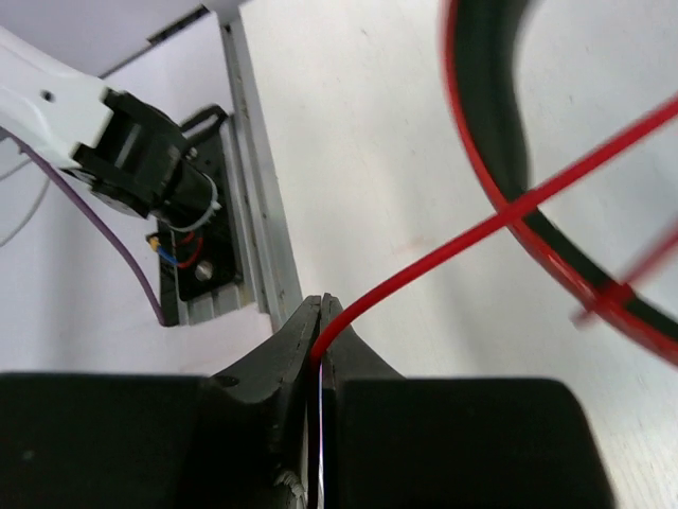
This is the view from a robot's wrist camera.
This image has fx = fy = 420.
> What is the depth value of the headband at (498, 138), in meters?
Somewhere near 0.114 m.
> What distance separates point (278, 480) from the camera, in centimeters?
Somewhere near 6.3 cm.
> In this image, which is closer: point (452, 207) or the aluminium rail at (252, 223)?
Point (452, 207) is nearer.
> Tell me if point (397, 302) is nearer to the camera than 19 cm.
No
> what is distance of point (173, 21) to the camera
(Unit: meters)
Roughly 0.570 m.
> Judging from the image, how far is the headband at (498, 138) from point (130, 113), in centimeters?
They're about 29.3 cm apart.
